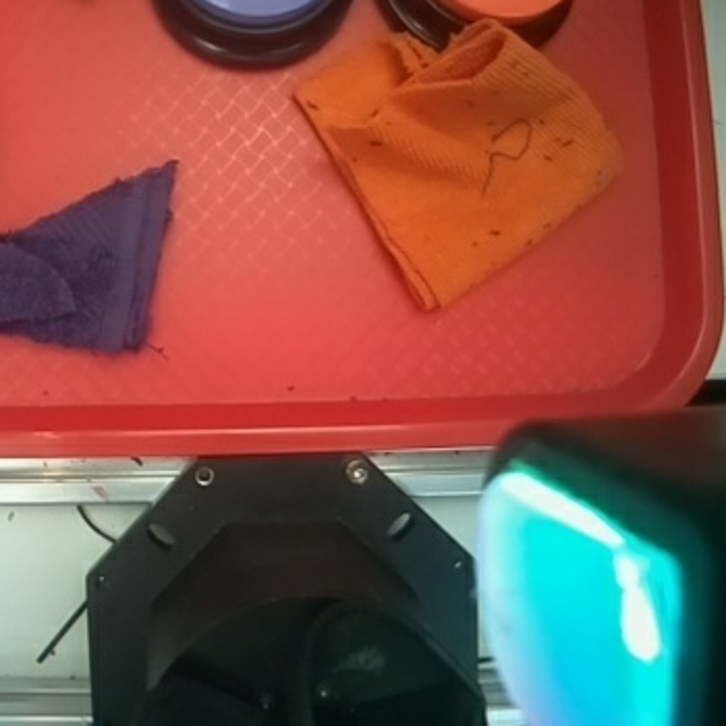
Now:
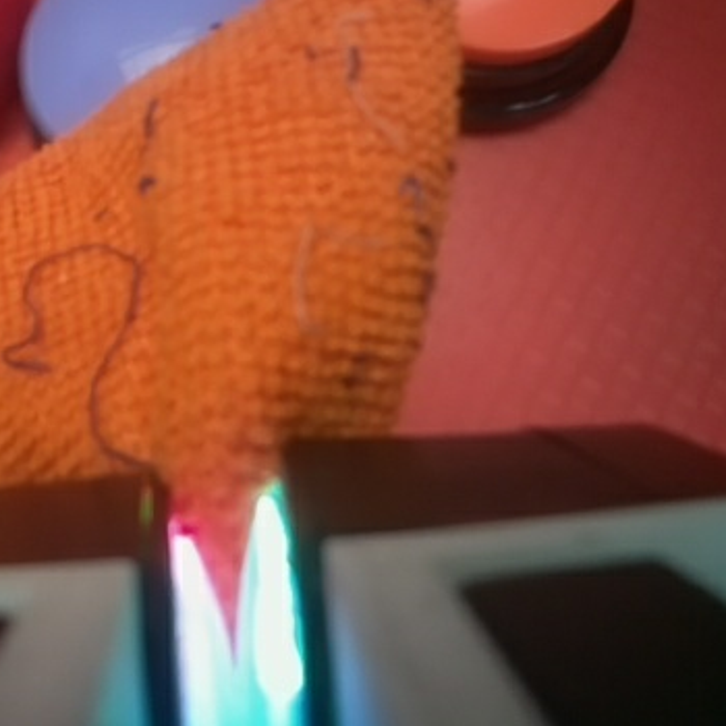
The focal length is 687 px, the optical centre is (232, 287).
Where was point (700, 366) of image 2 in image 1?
[534, 256]
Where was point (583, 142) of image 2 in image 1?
hidden
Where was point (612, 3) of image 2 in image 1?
[553, 6]
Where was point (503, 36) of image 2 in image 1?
[481, 3]
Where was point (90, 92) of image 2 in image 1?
out of view
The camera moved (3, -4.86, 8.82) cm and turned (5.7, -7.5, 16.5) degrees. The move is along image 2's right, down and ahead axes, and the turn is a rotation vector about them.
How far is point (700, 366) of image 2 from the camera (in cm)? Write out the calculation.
Match in image 1: (534, 256)
Lens distortion: too large to triangulate
Depth ~ 18.2 cm
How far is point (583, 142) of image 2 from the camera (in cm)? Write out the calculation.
Match in image 1: hidden, so can't triangulate
Depth ~ 19.4 cm
